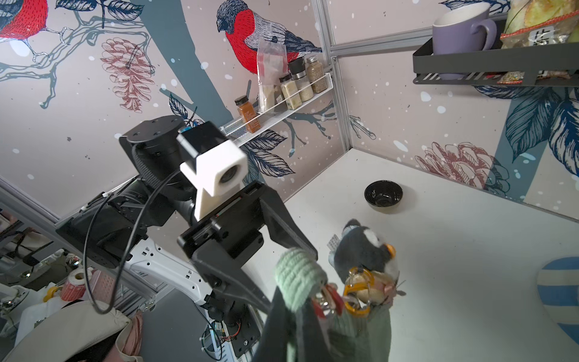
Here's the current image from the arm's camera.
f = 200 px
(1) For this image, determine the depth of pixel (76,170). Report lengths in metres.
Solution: 0.549 m
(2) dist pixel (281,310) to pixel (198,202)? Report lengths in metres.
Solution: 0.149 m
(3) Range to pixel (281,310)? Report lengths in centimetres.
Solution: 7.7 cm
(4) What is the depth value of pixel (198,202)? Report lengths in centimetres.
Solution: 19.7 cm
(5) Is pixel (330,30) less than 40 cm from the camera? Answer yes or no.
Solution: no
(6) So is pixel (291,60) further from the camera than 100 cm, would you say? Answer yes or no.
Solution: no
